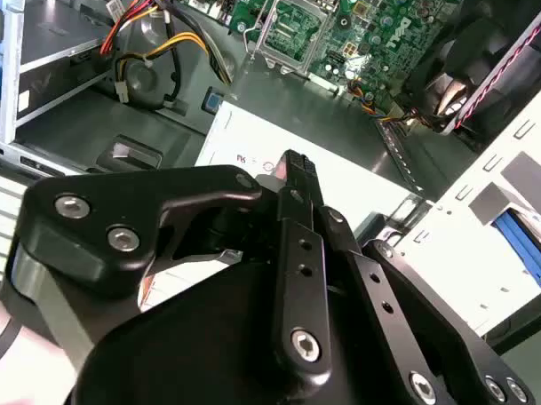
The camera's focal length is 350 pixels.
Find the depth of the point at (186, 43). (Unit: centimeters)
Approximately 31.7 centimeters.
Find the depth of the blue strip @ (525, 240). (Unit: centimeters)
Approximately 33.0 centimeters.
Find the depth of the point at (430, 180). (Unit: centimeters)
Approximately 24.1 centimeters.
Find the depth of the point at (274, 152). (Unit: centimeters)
Approximately 21.0 centimeters.
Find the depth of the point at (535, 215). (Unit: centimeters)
Approximately 37.3 centimeters.
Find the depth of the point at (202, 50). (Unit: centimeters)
Approximately 31.9 centimeters.
